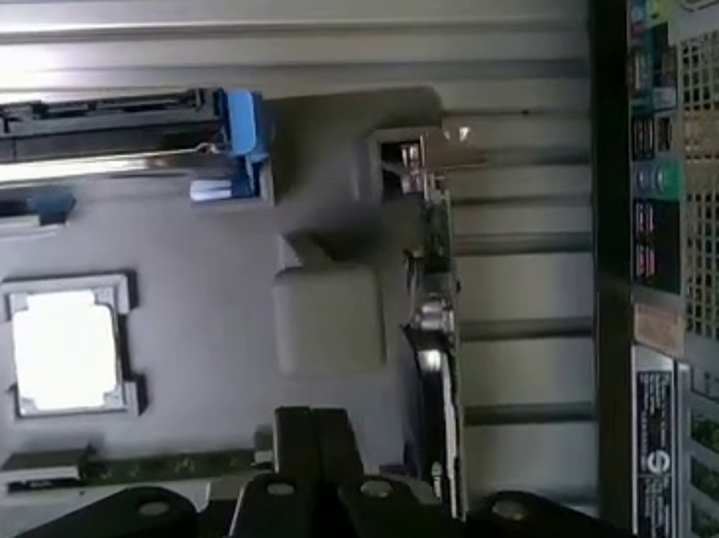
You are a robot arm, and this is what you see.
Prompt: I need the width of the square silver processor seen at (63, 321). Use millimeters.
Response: 47 mm

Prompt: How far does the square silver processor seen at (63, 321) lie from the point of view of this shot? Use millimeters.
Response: 332 mm

